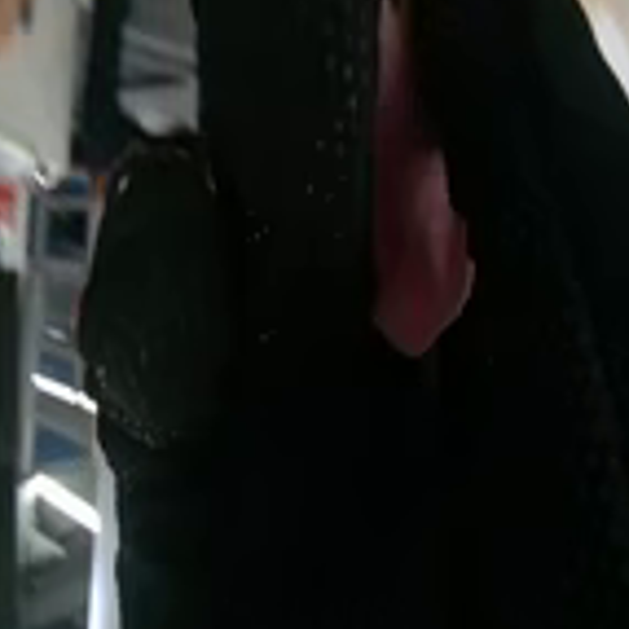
Q: Along the viewing direction, how far away is pixel x=19, y=94?
A: 1.85 metres
B: 0.39 metres
C: 0.85 metres
A: A
Q: Between pixel x=54, y=85 and pixel x=68, y=582, how much farther out is the latter?
A: 0.87 metres
B: 4.14 metres
C: 1.90 metres
A: C
Q: how far away is pixel x=19, y=54 from the camera in this shot
A: 1.22 metres
B: 2.72 metres
C: 1.82 metres
A: C
Q: What depth would a depth sensor at the camera report for pixel x=41, y=50?
A: 1.86 metres
B: 3.99 metres
C: 8.53 metres
D: 18.27 metres
A: A
Q: Give me the range from the camera to pixel x=50, y=134.
A: 1.16 metres
B: 1.97 metres
A: B
Q: How much is the distance from pixel x=19, y=54 to pixel x=68, y=582?
A: 2.67 metres
B: 1.22 metres
A: A
Q: Find the distance between pixel x=50, y=134 and pixel x=54, y=85.
A: 0.19 metres
B: 0.11 metres
C: 0.06 metres
A: B
